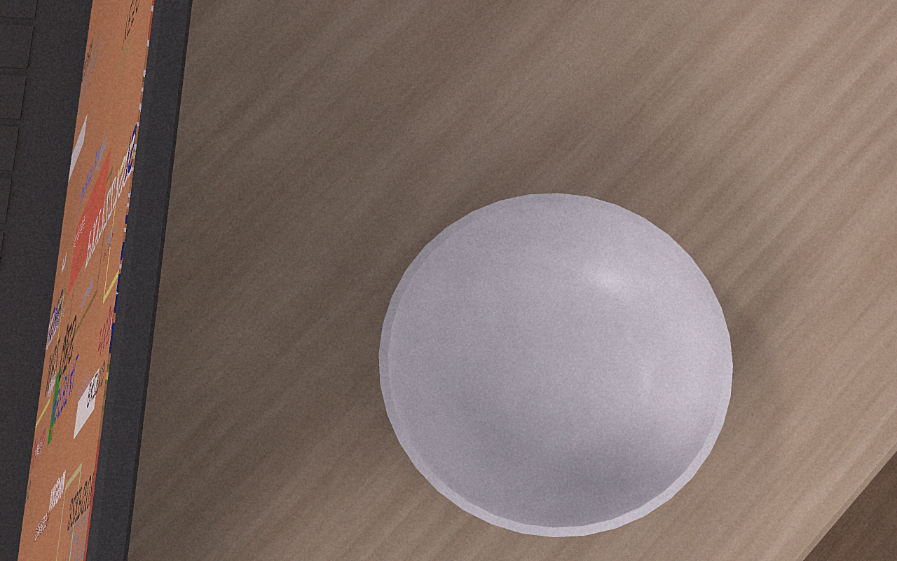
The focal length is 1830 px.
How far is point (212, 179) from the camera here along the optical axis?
2.102 feet

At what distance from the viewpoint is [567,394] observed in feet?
2.023

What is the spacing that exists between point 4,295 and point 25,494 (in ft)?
0.224

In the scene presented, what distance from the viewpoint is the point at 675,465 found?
59.2 cm

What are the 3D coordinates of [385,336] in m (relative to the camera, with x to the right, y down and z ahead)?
(-0.021, 0.018, 0.590)

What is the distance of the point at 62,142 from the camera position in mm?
629

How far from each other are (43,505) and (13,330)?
109mm

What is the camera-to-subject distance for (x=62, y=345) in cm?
53.9

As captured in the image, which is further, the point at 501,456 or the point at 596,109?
the point at 596,109

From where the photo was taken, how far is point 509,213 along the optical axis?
0.608 meters

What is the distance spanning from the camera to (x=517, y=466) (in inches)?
23.97

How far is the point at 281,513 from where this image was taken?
0.607 meters

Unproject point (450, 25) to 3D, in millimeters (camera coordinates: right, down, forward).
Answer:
(1, -92, 660)

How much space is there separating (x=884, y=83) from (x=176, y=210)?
0.257 m

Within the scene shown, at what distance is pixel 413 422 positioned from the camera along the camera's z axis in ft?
1.958

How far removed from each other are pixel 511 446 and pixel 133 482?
23.3 cm

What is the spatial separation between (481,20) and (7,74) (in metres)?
0.169

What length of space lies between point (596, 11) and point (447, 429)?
16.6 cm

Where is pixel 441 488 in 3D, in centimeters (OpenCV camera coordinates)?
(-0.2, 6.6, 57.6)

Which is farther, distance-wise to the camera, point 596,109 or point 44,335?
point 596,109
